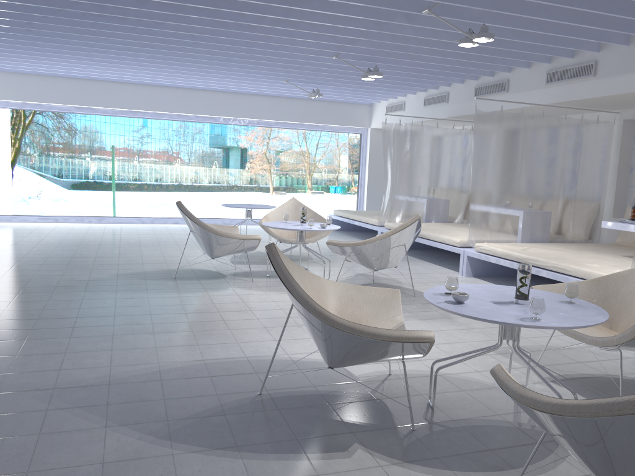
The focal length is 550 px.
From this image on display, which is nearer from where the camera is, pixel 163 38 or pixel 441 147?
pixel 163 38

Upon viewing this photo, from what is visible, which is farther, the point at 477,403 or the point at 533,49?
the point at 533,49

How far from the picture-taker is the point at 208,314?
4.13 m

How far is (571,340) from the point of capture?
3.89 metres

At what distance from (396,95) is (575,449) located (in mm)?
8578

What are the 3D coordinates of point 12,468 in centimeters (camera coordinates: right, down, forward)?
(-110, 83, 197)

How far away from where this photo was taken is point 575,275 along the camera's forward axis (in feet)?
15.4

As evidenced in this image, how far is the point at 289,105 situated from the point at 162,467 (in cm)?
903

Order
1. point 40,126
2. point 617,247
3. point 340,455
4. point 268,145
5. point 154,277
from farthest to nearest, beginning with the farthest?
point 268,145 → point 40,126 → point 617,247 → point 154,277 → point 340,455

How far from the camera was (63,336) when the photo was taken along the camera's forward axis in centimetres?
345

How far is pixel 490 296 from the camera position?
2.71 metres

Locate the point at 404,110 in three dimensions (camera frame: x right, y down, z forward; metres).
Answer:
(1.52, -2.25, 9.66)

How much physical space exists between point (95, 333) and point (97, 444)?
1.50 metres

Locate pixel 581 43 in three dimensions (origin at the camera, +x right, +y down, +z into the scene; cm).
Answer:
(268, -198, 559)

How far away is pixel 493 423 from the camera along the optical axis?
252 centimetres

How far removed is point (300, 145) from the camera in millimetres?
12421

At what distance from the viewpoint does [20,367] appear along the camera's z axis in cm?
292

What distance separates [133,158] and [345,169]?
471 cm

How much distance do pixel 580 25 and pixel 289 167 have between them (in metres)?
8.21

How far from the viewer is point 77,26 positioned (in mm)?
5645

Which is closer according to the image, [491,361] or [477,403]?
[477,403]

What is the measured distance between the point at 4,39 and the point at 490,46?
566 centimetres

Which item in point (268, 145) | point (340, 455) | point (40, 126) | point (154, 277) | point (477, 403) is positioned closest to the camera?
point (340, 455)
